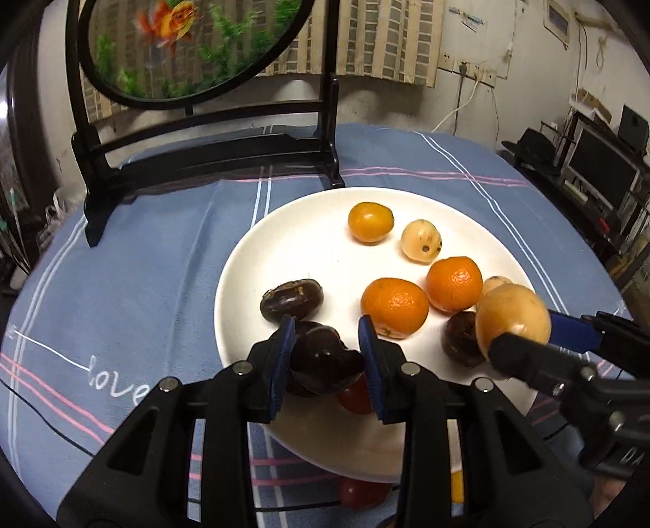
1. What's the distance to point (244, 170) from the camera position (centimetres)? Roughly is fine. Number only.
34
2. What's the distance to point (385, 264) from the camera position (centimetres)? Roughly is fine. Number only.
22
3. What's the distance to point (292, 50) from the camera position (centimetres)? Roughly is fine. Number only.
63
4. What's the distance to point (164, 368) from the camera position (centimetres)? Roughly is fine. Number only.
14
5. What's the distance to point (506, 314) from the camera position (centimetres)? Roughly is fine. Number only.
9
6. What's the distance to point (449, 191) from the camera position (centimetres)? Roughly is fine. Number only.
30
